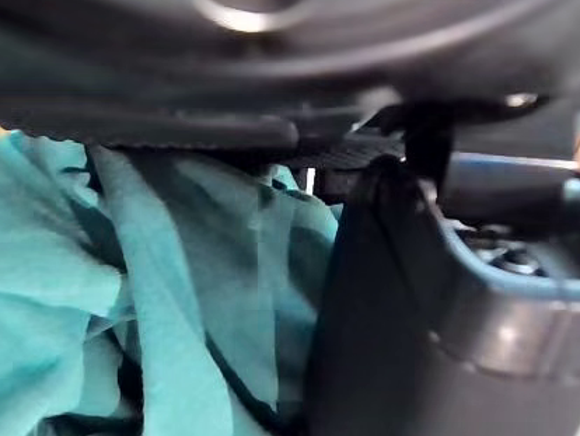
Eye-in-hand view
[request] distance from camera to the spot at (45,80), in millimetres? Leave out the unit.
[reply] 51
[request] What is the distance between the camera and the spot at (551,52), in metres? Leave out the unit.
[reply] 0.050
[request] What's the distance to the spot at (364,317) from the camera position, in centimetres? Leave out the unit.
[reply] 6.4
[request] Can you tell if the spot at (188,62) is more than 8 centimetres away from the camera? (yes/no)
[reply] no
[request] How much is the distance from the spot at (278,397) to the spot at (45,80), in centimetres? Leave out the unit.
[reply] 7.0
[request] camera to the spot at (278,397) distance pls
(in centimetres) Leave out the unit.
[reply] 8.5
